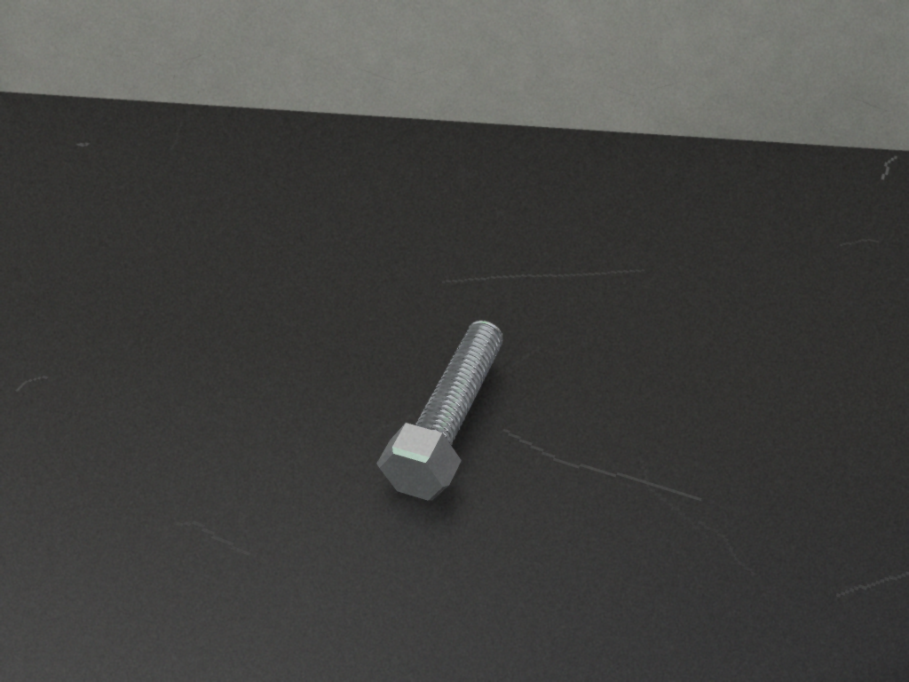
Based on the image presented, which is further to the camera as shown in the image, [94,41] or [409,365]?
[94,41]

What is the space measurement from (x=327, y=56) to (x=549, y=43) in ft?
0.20

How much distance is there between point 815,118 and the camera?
265 mm

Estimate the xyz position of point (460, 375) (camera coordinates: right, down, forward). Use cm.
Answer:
(0.1, 0.7, 19.7)

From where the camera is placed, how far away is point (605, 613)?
0.17m

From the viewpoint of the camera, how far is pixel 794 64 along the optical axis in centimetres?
25.5

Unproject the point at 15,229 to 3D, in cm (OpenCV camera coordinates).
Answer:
(-10.9, -2.8, 25.1)

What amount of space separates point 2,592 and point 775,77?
0.697ft

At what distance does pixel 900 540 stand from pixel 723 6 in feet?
0.45

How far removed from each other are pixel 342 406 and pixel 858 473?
0.10m

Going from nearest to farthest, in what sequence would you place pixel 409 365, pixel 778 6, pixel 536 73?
pixel 409 365 < pixel 778 6 < pixel 536 73

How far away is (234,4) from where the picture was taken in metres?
0.27

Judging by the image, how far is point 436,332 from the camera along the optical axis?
22.0 centimetres

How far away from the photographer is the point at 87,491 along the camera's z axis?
19.1 centimetres

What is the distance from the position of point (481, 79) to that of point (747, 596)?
0.518 ft

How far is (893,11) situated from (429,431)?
0.516 feet

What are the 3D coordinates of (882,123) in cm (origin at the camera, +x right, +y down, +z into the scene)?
(11.2, -5.7, 26.3)

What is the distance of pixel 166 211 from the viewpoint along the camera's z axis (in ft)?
0.83

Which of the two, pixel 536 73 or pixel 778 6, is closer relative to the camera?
pixel 778 6

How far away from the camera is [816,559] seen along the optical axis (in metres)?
0.18

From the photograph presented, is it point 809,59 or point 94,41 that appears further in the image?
point 94,41

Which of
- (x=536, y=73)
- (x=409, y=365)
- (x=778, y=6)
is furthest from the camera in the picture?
(x=536, y=73)

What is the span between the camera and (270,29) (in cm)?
27.2
